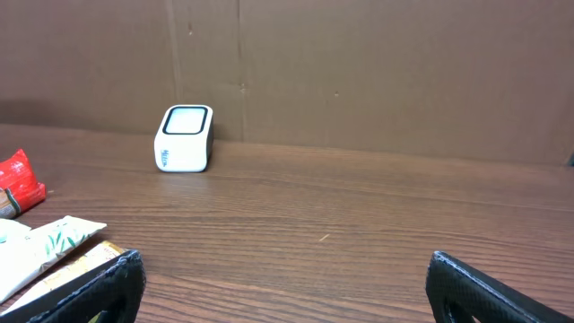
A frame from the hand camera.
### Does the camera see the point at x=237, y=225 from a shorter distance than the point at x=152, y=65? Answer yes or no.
yes

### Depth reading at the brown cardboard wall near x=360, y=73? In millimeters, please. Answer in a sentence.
Along the camera's viewing axis, the brown cardboard wall near x=360, y=73 is 566 millimetres out.

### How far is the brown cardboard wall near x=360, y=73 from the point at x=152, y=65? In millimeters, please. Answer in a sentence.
In the real scene, the brown cardboard wall near x=360, y=73 and the point at x=152, y=65 are separated by 436 millimetres, point to point.

